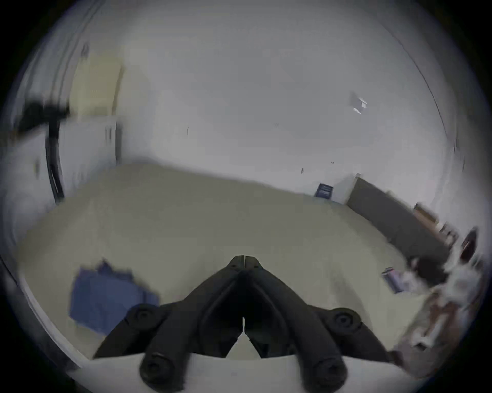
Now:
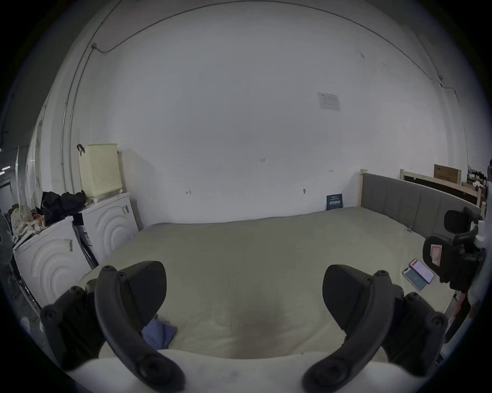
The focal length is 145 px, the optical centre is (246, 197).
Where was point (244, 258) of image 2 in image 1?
[237, 216]
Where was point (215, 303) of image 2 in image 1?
[205, 262]
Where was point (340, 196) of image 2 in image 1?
[331, 188]
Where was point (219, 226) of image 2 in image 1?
[208, 177]
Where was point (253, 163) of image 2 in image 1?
[265, 124]
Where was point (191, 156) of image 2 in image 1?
[202, 94]
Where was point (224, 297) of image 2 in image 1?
[217, 256]
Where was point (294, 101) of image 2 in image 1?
[326, 86]
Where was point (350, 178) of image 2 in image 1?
[345, 177]
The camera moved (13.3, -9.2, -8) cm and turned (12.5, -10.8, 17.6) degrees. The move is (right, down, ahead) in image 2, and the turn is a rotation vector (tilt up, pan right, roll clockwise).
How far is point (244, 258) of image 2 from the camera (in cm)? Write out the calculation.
In image 1: (237, 216)
Lens distortion: small
Corrected for the turn = (237, 216) rotated by (-12.5, 10.8, -17.6) degrees = (276, 247)
Shift in x = 276 − 244 = 32 px
Pixels from centre = 276 − 246 = 30 px
Depth = (focal length × move right − pixels from centre × move ahead) ÷ shift = (145 × 13.3 − 30 × (-8)) ÷ 32 = (1928.5 − (-240)) ÷ 32 = 2168.5 ÷ 32 = 67.8 cm
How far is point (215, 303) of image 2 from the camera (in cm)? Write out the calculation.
In image 1: (205, 262)
Lens distortion: too large to triangulate
Depth by eye ≈ 41.4 cm
